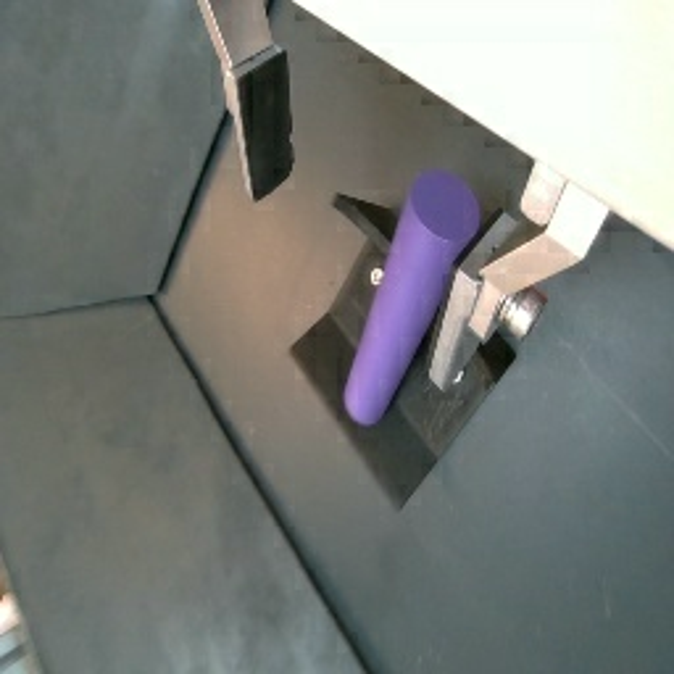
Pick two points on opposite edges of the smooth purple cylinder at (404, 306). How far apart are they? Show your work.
True span ≈ 14.9 cm
Opposite edges: (358, 422), (456, 178)
Span in the image = √((456 - 358)² + (422 - 178)²) = 263 px
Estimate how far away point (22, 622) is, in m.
0.348
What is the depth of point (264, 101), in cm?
14.4
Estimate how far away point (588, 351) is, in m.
0.246
